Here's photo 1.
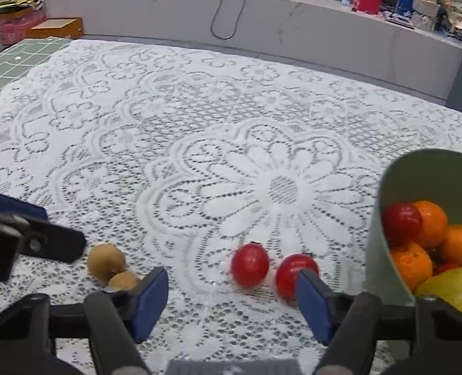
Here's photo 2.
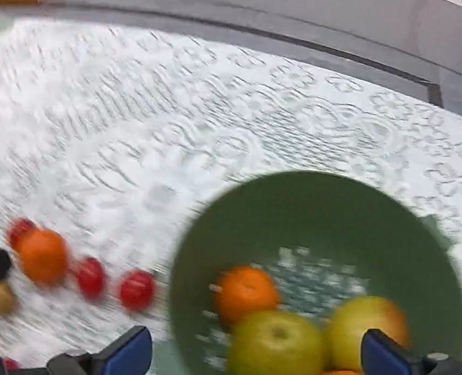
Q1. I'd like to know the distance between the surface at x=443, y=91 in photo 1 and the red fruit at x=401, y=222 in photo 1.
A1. Approximately 171.0 cm

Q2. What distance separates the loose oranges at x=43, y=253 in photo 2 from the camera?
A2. Approximately 28.5 cm

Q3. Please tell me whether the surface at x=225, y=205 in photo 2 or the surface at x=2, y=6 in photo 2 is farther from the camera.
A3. The surface at x=2, y=6 in photo 2

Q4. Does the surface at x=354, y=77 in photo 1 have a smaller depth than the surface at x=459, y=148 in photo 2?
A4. No

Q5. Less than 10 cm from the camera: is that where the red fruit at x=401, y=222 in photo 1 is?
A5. No

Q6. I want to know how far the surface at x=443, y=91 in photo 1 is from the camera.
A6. Approximately 151.9 cm

